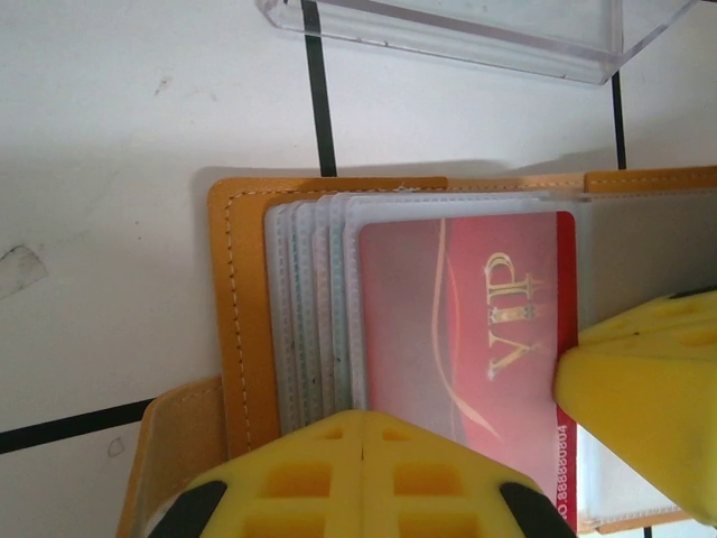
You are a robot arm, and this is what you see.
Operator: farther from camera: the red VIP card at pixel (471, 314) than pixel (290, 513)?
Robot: yes
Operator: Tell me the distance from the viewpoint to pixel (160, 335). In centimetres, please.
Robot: 9.0 centimetres from the camera.
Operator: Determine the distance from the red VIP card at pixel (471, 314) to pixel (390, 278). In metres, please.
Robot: 0.022 metres
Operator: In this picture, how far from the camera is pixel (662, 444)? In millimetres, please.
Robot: I'd estimate 87 millimetres.
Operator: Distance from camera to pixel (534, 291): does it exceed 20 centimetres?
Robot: no
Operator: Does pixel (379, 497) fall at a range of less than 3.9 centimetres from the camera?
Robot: no
